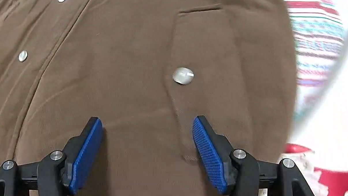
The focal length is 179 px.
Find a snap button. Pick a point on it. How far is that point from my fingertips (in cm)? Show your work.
Where the fingertips would meet: at (149, 122), depth: about 12.9 cm
Snap button: at (182, 75), depth: about 15.1 cm
Ahead = object depth - fingertip depth = 15.1 - 12.9 = 2.2 cm
Right of the fingertips: about 2.9 cm
Down from the fingertips: about -3.4 cm
Straight-line distance = sqrt(ahead^2 + right^2 + down^2) = sqrt(2.2^2 + 2.9^2 + (-3.4)^2) = 5.0 cm
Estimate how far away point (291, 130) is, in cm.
10.9
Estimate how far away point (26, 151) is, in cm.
13.7
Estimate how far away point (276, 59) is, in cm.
13.3
